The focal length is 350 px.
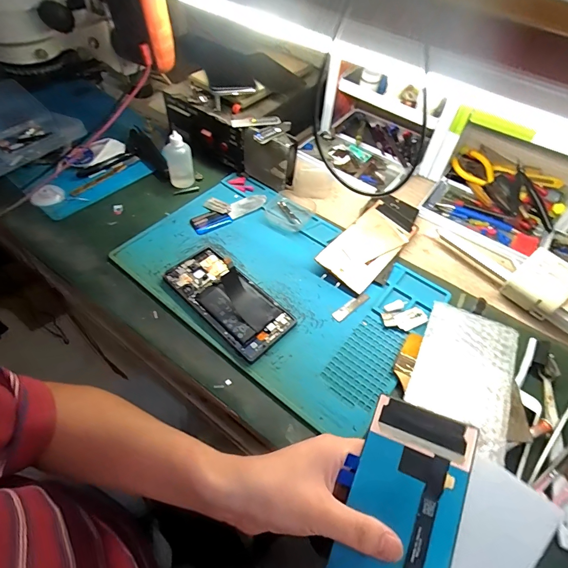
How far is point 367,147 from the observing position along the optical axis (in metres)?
0.630

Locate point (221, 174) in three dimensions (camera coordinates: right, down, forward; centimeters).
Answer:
(-10.2, -17.9, 57.9)

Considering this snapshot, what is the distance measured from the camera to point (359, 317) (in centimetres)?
43.0

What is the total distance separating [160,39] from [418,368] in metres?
0.512

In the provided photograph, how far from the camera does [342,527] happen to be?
23.9 centimetres

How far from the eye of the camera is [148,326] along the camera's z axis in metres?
0.408

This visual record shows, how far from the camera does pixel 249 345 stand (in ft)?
1.282

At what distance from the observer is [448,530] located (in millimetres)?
238

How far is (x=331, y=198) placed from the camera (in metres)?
0.562

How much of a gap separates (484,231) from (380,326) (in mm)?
257

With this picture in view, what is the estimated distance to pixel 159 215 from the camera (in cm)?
51.6

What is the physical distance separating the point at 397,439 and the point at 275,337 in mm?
171

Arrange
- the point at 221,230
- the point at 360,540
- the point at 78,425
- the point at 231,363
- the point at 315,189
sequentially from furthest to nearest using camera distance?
the point at 315,189, the point at 221,230, the point at 231,363, the point at 78,425, the point at 360,540

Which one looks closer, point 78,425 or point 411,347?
point 78,425

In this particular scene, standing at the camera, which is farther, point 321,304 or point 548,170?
point 548,170

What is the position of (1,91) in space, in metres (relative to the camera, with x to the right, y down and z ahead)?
(-0.481, -0.327, 0.603)

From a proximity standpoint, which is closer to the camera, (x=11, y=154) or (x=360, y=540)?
(x=360, y=540)

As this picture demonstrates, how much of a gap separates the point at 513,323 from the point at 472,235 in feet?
0.496

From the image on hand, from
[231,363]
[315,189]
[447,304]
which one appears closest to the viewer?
[231,363]

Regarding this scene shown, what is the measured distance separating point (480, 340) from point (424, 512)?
21.0 centimetres

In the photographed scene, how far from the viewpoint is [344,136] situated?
0.655m

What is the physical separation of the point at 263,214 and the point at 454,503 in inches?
15.85

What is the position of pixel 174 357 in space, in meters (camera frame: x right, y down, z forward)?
(-0.121, 0.080, 0.388)
